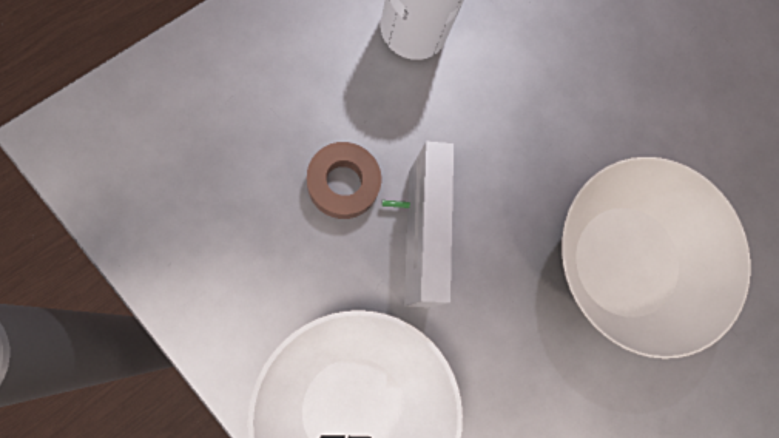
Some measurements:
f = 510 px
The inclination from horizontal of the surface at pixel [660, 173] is 56°.
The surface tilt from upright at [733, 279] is 33°.
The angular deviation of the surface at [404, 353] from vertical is 44°.
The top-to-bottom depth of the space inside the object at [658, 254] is 4.3 centimeters.
